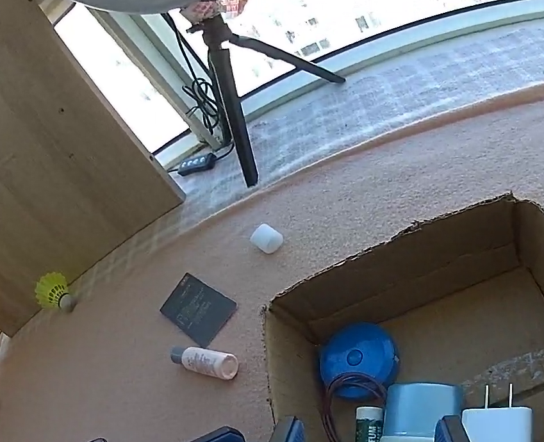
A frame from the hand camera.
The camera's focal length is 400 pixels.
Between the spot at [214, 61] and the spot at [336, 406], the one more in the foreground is the spot at [336, 406].
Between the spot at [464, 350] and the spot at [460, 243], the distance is 6.4 cm.
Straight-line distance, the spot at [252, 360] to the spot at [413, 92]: 32.8 cm.
